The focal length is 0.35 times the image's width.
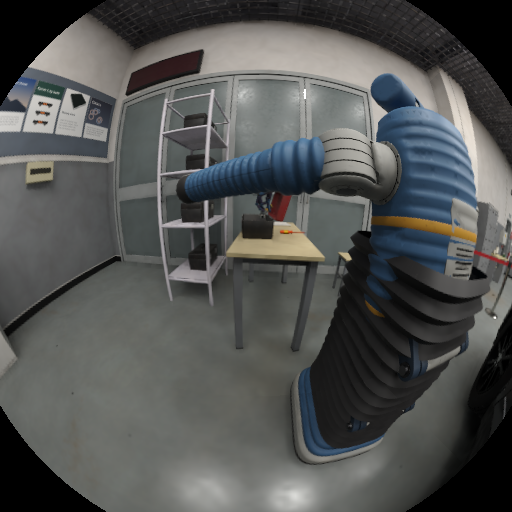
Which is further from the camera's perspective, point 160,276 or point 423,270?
point 160,276

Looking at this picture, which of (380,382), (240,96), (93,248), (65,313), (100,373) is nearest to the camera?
(380,382)

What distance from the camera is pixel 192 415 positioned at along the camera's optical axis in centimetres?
62.2

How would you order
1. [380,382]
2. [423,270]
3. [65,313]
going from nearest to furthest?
[423,270] → [380,382] → [65,313]

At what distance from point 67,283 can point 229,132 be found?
9.727 ft

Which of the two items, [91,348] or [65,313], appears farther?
[65,313]

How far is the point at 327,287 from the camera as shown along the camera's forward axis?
6.645ft

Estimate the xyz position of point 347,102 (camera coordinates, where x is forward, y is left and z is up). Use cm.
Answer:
(156.6, -125.1, 209.8)

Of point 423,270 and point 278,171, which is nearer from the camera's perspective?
point 423,270

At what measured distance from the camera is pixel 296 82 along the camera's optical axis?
1.534m

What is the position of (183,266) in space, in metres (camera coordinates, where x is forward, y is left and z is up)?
(1.818, 0.783, -0.113)

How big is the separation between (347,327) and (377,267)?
20.5 centimetres

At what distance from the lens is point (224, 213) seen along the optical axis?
2.019 meters

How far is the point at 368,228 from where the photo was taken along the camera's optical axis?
210.0 cm

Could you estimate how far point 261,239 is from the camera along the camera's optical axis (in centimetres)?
115.2

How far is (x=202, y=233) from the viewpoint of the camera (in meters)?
2.306

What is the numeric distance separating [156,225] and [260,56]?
2945mm

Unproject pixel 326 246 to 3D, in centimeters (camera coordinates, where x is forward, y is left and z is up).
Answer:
(226.7, -94.5, 12.7)

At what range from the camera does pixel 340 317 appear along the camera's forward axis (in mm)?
520

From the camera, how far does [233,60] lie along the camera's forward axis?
1.398 metres

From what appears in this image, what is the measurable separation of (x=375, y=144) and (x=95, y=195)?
10.556ft

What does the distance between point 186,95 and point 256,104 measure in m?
1.034

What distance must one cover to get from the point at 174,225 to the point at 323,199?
174.6 cm
